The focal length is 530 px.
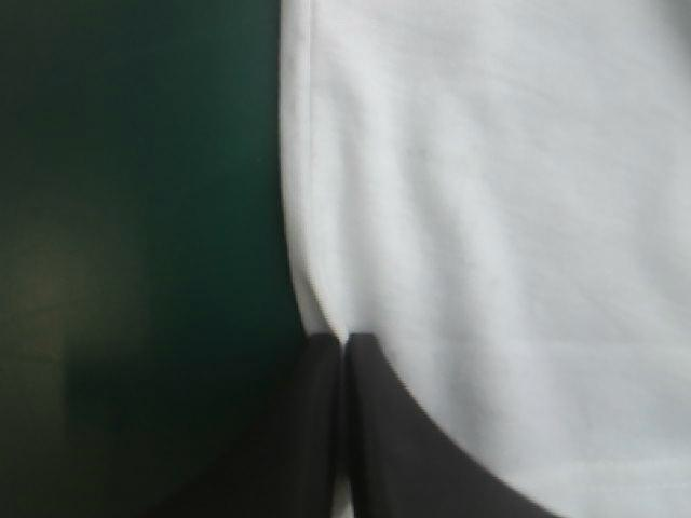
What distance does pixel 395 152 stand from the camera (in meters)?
0.12

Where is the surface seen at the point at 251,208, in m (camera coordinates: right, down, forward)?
(-0.019, -0.005, 0.114)

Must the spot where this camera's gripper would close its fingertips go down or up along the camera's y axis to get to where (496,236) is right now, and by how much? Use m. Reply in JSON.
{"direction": "up", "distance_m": 0.031}

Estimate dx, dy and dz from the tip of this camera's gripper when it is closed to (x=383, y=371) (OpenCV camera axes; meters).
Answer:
(0.006, -0.006, -0.023)

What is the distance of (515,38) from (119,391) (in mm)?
117

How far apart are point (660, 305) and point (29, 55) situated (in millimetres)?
149

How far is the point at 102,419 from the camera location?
115 millimetres

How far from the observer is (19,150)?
4.22 inches

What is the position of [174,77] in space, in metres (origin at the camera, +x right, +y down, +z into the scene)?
(-0.034, -0.032, 0.110)

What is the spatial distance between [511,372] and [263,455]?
0.236 ft

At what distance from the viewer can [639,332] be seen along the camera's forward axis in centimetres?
12.9

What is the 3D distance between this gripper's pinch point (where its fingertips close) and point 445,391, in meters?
0.02

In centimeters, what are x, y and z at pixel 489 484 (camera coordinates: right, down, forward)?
(1.8, 3.0, 6.5)

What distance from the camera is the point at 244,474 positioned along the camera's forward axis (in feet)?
0.22

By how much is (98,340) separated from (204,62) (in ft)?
0.20

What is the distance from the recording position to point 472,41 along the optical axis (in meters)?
0.12

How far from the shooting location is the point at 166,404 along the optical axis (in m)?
0.12

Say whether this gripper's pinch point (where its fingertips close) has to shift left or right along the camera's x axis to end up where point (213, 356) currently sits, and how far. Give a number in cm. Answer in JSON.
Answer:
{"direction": "left", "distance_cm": 2.9}

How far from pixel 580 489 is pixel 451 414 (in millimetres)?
38

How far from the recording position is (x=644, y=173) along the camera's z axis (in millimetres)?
127

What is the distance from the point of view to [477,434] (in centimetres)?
12.5

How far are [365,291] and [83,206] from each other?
62 mm
